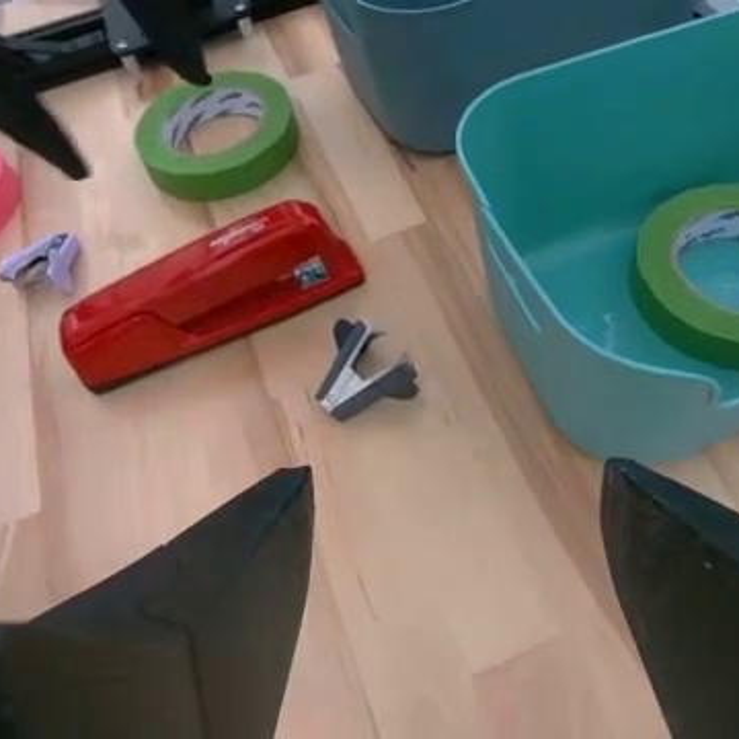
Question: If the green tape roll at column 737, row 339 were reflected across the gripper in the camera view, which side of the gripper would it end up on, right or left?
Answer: left

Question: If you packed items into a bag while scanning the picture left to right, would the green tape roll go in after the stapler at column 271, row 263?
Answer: yes

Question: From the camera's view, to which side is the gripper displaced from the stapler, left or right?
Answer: right

